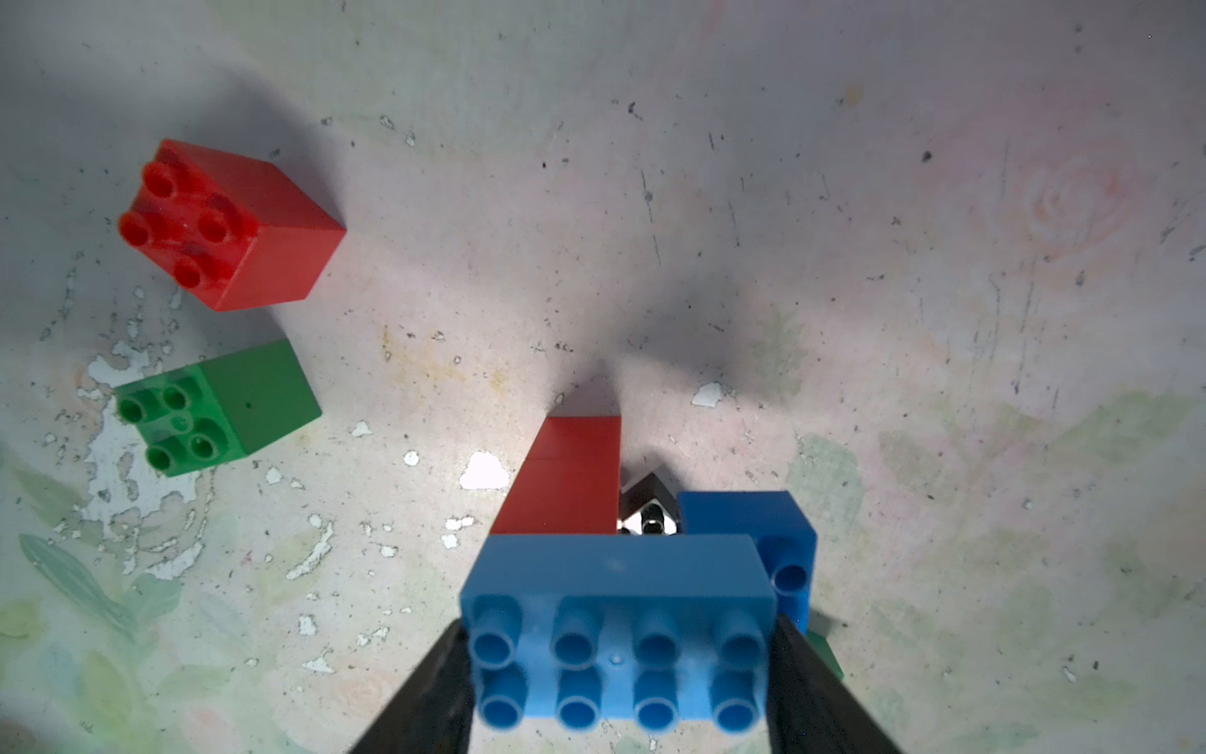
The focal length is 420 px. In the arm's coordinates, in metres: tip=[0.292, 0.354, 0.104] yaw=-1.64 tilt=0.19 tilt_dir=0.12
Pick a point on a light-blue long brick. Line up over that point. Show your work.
Light-blue long brick: at (612, 589)
Going straight down, the gripper lands at: (611, 632)
Gap right in the image ≈ 0.000 m
Gap up in the image ≈ 0.022 m
Image right, in the arm's axes = (cos(yaw), sin(yaw)) = (cos(-1.64), sin(-1.64)) = (-0.069, -0.998)
Image up, in the arm's axes = (-sin(yaw), cos(yaw)) = (0.998, -0.069)
Move = gap right × image right + gap up × image up = 0.000 × (-0.069, -0.998) + 0.022 × (0.998, -0.069) = (0.022, -0.002) m
New position = tip + move = (0.292, 0.354) + (0.022, -0.002) = (0.314, 0.352) m
Length of the move = √(0.022² + (-0.002)²) = 0.022 m
Lined up before moving (within 0.02 m)? 0.022 ≥ 0.02, so no
